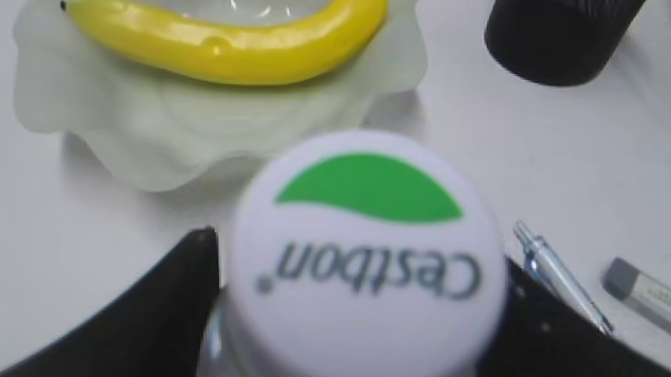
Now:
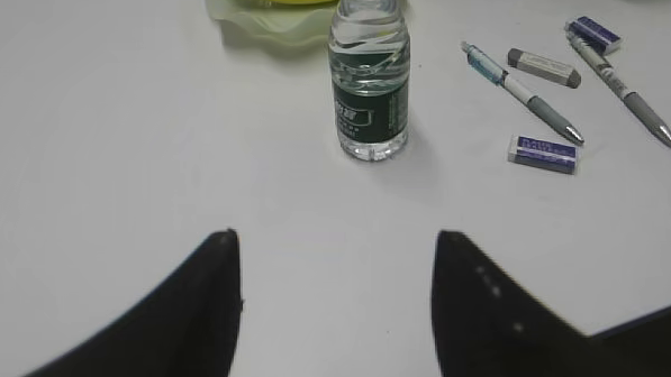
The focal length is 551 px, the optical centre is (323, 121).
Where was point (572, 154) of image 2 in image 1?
out of view
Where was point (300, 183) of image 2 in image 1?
out of view
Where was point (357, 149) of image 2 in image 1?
out of view
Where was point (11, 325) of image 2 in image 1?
out of view
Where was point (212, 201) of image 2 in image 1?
out of view
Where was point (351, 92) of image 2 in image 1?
out of view
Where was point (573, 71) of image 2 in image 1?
out of view
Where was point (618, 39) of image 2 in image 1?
out of view
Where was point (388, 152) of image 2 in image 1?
out of view
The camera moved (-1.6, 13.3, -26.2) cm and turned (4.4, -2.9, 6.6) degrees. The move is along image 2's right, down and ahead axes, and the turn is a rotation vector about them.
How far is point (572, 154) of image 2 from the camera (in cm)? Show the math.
Same point in image 1: out of view, so can't triangulate
Depth ~ 41.4 cm
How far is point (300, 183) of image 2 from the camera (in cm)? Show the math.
Same point in image 1: out of view, so can't triangulate
Depth ~ 43.3 cm
